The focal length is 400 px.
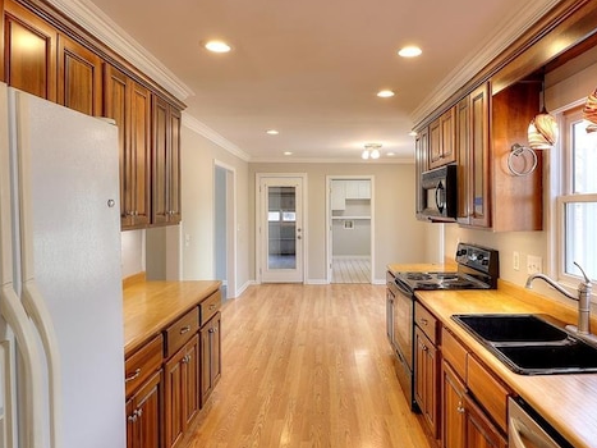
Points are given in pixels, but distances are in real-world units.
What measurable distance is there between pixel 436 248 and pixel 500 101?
183 inches

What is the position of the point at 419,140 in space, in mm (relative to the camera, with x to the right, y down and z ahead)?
(1226, -842, 3869)

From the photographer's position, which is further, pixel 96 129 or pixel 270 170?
pixel 270 170

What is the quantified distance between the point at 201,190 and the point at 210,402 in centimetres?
259

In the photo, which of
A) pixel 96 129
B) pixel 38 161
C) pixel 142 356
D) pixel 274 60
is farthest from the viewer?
pixel 274 60

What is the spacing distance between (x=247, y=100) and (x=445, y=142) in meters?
1.74

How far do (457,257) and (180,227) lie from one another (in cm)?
277

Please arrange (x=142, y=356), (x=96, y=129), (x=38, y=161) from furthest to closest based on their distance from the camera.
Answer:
(x=142, y=356), (x=96, y=129), (x=38, y=161)

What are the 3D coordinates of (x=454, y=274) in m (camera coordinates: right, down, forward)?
(1.38, 0.44, 3.39)

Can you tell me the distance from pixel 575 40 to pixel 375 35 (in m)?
0.97

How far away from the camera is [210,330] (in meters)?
2.94

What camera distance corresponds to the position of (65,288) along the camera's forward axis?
119cm

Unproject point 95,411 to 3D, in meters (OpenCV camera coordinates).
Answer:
(-0.62, 0.58, 1.33)

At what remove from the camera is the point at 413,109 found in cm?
371

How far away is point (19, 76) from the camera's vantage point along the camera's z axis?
5.41ft

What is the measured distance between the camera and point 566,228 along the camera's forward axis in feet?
7.13

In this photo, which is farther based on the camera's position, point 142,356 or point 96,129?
point 142,356

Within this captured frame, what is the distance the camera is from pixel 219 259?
7033 mm

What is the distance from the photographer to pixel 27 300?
3.39 feet

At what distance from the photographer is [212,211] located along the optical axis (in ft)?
17.8

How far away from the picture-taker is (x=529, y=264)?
8.01 feet

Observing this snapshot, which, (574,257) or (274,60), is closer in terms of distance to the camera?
(574,257)

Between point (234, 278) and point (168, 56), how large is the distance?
4534 mm
